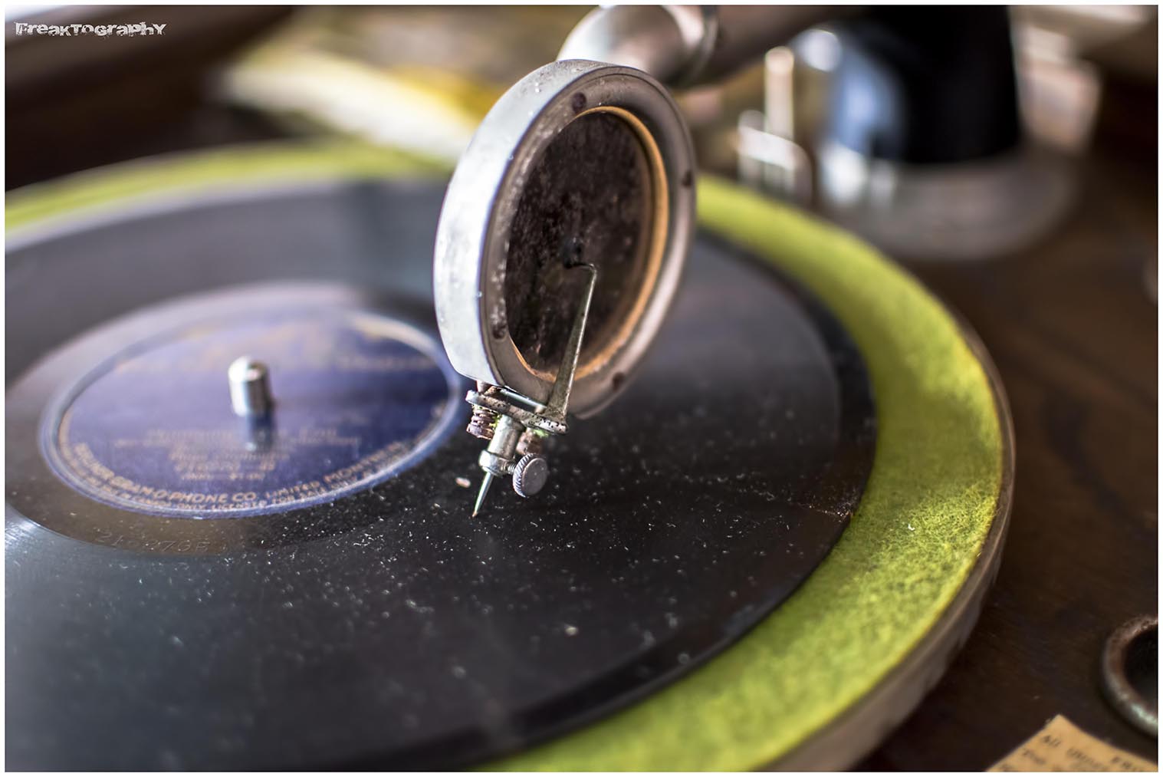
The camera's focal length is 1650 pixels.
**Question:** 52 cm — is the nickel plated metal rim at [497, 211] closer than that to the camera? (Y/N)
**Answer:** Y.

**Question:** How do the spot at pixel [368, 410] and the spot at pixel [232, 222] compare, which is closer to the camera?
**Answer:** The spot at pixel [368, 410].

**Question:** Estimate depth: the blue record label at [265, 459].
**Answer:** 31 cm.

**Question:** Give the depth of the circular metal reproducer housing relative to the camera.
**Answer:** 28 cm.

**Question:** I'd like the distance from the camera to the spot at pixel [568, 156].
**Answer:** 27 cm.

**Question:** distance camera the spot at pixel [639, 627]
**Answer:** 26 cm.

**Question:** Measure the straight-line distance from the nickel plated metal rim at [497, 211] to the blue record label at [265, 459].
**Answer:** 8 cm.

